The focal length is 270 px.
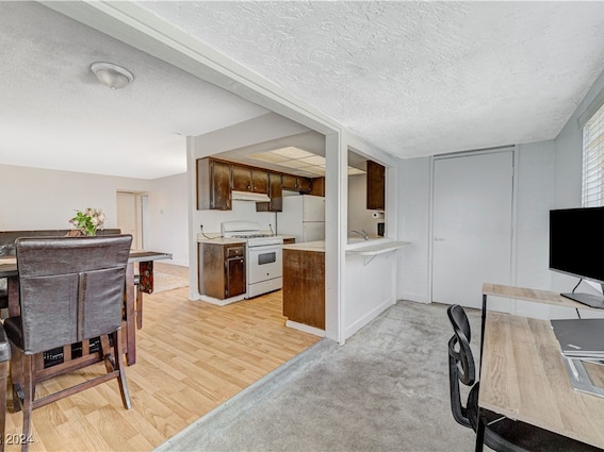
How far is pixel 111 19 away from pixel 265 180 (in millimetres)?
3727

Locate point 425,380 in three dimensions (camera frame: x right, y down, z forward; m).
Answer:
(0.96, 1.20, 2.05)

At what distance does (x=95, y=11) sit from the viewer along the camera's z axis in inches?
41.8

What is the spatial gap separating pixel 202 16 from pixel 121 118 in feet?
8.95

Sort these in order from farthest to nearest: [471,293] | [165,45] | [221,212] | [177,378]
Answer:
[221,212], [471,293], [177,378], [165,45]

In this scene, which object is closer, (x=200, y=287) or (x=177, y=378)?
(x=177, y=378)

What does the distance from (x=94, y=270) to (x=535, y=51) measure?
272 centimetres

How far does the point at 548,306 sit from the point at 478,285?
2.34 ft

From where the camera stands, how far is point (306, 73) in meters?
1.68

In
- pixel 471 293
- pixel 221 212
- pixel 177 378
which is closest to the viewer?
pixel 177 378

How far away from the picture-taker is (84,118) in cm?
336

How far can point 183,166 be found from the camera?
619 centimetres

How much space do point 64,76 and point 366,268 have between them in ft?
11.0

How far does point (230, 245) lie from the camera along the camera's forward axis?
3847mm

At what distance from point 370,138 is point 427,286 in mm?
2325

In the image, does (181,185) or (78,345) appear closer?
(78,345)

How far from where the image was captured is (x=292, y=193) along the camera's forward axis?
5.68 meters

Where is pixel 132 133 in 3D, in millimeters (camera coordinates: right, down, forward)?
(-2356, -1299, 3896)

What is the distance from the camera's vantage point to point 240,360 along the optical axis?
2.36 metres

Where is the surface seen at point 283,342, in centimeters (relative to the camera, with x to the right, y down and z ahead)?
(-17, 115, 266)

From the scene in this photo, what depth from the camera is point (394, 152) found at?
12.0ft

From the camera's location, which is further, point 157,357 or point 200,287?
point 200,287

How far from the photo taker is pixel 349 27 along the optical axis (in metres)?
1.24
